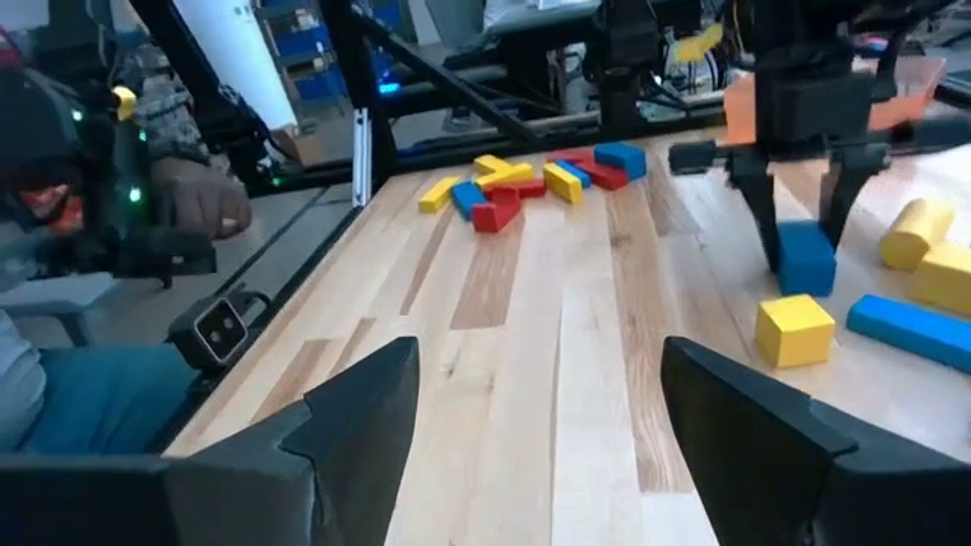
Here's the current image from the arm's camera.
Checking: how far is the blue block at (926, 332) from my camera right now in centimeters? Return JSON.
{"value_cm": 27.6}
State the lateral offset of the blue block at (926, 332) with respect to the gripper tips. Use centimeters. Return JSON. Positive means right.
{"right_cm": 23.4}
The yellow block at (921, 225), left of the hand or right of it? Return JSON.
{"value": "right"}
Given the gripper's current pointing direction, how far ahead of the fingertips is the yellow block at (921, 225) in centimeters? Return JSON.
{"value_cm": 23.5}
